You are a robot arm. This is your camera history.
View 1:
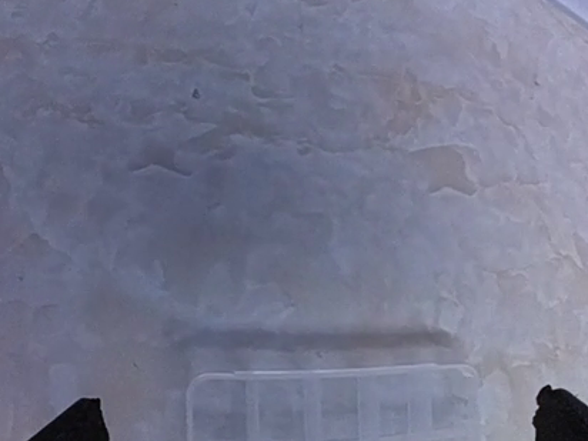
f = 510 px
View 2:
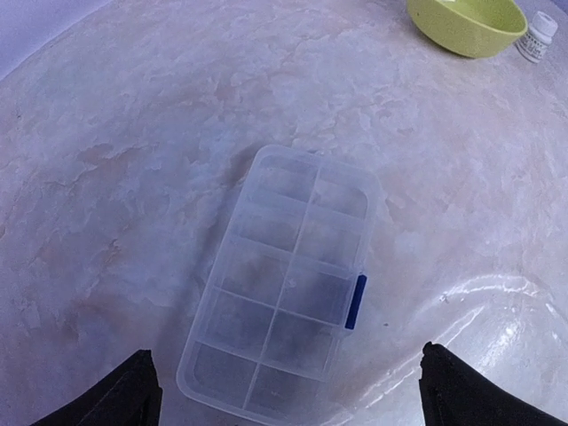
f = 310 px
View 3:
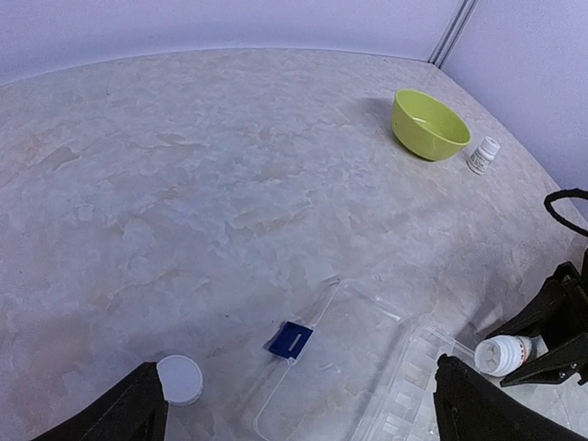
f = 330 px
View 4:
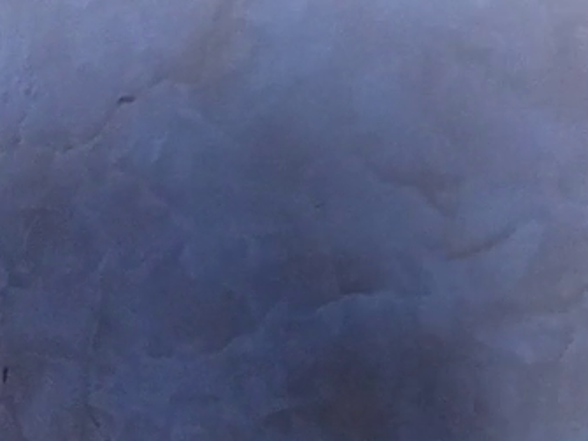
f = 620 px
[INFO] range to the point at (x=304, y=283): 15.4 cm
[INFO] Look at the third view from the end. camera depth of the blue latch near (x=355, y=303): 14.9 cm
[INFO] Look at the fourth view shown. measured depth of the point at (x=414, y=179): 15.0 cm
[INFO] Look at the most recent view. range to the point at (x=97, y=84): 18.1 cm
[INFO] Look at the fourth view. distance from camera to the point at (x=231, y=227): 16.2 cm
